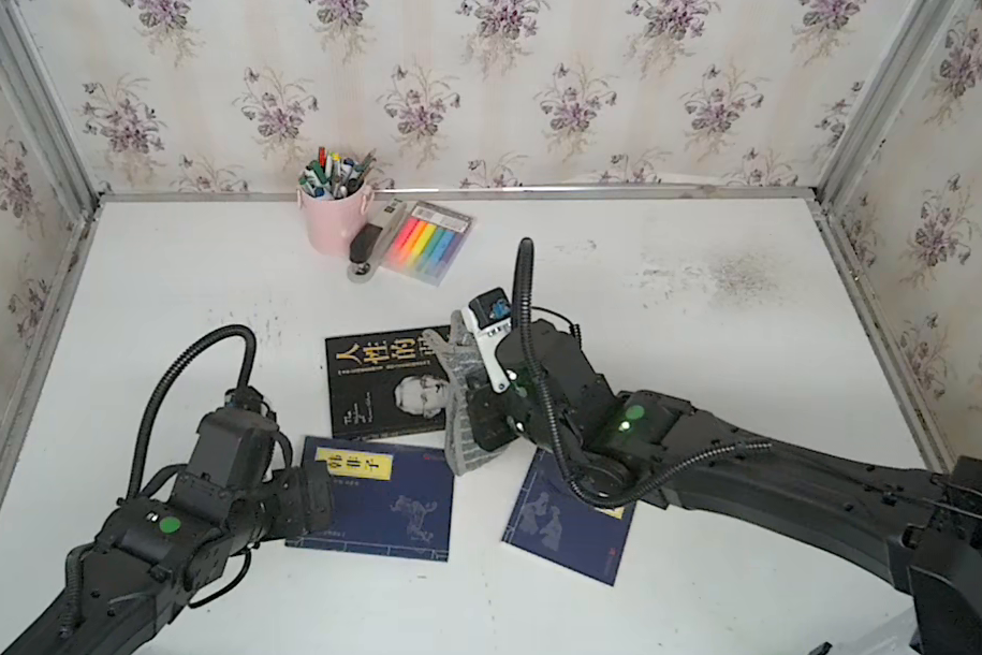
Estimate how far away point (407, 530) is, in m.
0.882
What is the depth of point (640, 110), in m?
1.189
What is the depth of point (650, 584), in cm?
85.8
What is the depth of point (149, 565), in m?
0.555
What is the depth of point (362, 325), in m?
1.076
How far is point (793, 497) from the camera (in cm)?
51.1
